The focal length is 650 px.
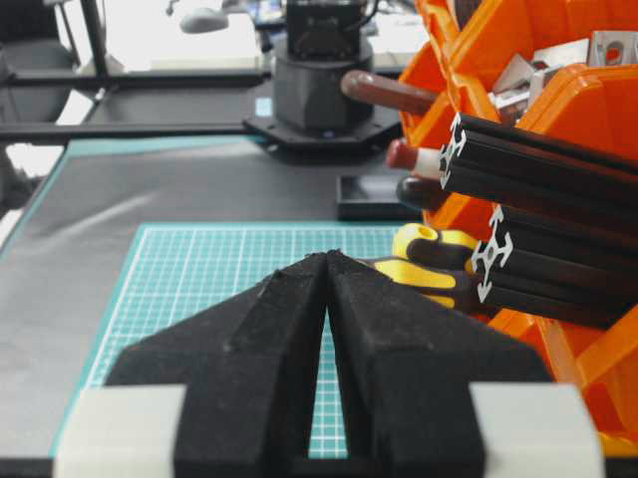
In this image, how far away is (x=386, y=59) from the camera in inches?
33.19

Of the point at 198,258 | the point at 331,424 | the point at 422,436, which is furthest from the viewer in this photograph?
the point at 198,258

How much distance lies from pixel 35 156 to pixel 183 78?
0.690ft

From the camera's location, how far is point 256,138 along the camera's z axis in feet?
2.282

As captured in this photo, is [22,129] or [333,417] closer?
[333,417]

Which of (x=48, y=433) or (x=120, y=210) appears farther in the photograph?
(x=120, y=210)

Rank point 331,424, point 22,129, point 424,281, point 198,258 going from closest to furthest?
point 424,281
point 331,424
point 198,258
point 22,129

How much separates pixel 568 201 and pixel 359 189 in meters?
0.412

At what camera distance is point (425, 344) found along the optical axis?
0.092 m

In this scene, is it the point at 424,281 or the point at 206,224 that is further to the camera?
the point at 206,224

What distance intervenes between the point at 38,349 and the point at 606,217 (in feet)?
1.361

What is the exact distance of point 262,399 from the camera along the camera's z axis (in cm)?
7.5

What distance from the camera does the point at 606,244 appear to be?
16.7 centimetres

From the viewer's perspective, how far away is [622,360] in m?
0.152

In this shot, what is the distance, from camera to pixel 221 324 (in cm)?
9.5

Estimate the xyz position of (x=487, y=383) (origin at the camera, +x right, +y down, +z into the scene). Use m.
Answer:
(0.021, 0.017, 0.081)

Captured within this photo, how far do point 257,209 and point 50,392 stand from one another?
0.240m

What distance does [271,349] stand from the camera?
0.282ft

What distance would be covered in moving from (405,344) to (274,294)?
0.097 feet

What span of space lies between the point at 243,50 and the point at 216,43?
48mm

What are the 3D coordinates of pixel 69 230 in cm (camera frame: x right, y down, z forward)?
(-22.0, -1.6, 57.9)

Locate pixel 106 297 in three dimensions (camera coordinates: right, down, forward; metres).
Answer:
(-0.166, 0.039, 0.513)

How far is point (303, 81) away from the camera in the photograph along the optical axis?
2.061ft
